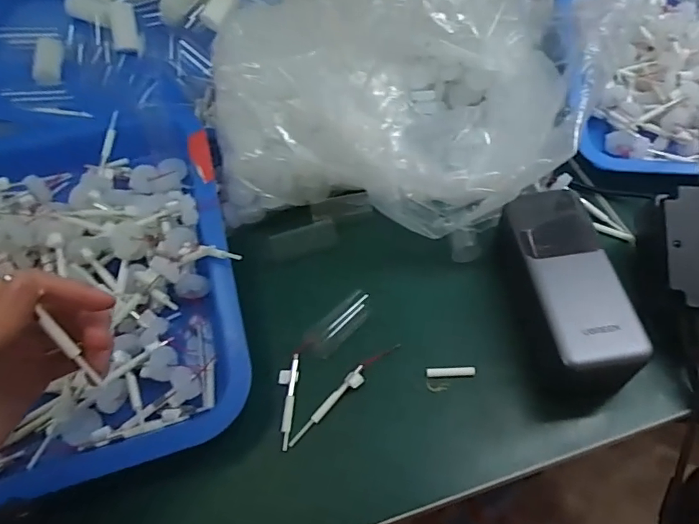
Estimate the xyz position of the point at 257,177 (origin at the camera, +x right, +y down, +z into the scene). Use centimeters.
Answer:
(-6.8, -6.4, 37.4)

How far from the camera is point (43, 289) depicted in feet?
0.739

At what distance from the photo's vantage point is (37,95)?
436 millimetres

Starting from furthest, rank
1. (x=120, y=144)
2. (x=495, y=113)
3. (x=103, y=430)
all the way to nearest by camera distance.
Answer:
(x=495, y=113) > (x=120, y=144) > (x=103, y=430)

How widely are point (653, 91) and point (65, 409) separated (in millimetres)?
495

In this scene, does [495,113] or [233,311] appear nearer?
[233,311]

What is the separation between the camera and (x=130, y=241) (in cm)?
33.3

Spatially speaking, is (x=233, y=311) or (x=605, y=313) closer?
(x=605, y=313)

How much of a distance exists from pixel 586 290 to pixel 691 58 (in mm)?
263

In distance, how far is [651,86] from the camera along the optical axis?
404 mm

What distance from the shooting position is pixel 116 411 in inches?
12.39

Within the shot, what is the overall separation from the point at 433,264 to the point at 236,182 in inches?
6.36

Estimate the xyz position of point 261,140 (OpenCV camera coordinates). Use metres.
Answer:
(-0.063, -0.089, 0.366)

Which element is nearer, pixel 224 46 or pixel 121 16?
pixel 224 46

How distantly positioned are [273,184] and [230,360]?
0.442 feet

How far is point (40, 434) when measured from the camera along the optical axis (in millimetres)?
308

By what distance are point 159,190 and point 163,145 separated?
0.126 feet

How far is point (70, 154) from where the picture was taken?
1.683 feet

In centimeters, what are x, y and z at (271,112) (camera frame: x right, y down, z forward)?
(-5.7, -11.0, 36.7)

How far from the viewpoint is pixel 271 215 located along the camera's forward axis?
0.407m

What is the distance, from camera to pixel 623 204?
1.252 feet

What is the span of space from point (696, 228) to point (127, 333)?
1.205 feet

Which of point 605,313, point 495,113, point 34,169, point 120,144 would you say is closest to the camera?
point 605,313
